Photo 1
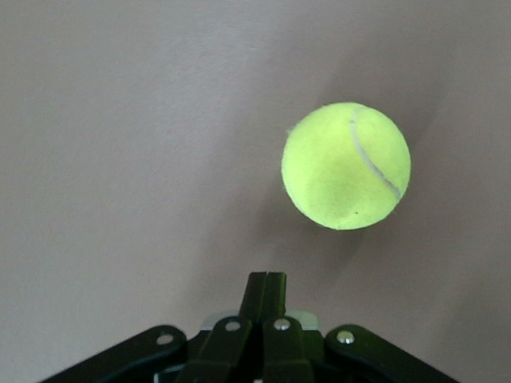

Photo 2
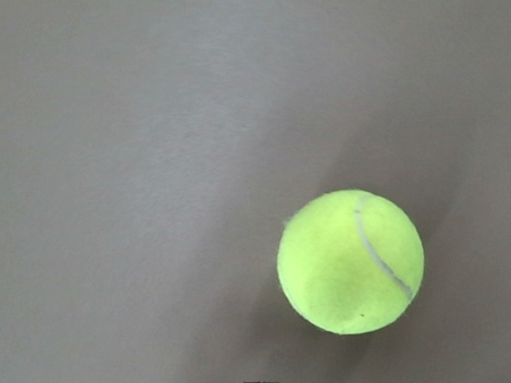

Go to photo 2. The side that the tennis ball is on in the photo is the right.
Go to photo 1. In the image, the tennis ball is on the right.
